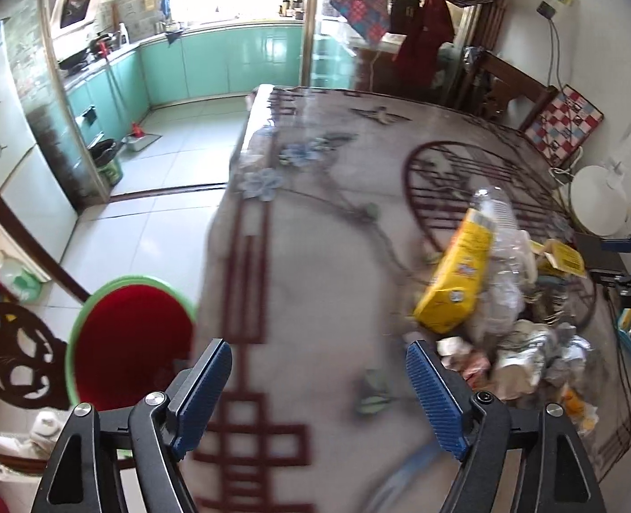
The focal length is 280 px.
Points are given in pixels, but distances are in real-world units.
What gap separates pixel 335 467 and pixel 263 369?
0.338ft

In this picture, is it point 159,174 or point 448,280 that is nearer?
point 448,280

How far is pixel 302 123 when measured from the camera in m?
0.457

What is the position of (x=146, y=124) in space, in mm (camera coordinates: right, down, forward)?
(-1507, -1194, 1905)

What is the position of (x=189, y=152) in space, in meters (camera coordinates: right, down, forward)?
(-0.850, -0.707, 1.620)

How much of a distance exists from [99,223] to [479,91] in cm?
202.0

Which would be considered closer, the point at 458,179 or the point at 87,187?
the point at 458,179

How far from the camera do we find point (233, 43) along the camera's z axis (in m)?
1.753

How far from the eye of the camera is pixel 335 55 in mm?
909

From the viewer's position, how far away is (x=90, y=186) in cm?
123.0

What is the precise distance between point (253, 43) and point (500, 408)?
8.569 ft

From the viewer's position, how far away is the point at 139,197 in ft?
4.454

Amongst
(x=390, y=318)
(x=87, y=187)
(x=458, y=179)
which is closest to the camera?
(x=390, y=318)

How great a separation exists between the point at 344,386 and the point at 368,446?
0.056 meters

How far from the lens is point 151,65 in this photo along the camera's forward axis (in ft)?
5.590

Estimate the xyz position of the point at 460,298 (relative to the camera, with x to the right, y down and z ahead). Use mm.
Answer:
(121, 34, 204)

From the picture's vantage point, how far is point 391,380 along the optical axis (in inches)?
8.49

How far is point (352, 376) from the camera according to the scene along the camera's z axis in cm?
21.6

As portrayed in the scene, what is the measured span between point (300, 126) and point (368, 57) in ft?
2.578

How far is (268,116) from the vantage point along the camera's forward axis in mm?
468

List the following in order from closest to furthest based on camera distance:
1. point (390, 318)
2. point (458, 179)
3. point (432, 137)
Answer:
1. point (390, 318)
2. point (458, 179)
3. point (432, 137)

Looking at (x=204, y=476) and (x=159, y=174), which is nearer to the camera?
(x=204, y=476)

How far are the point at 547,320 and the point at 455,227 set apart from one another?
0.174m
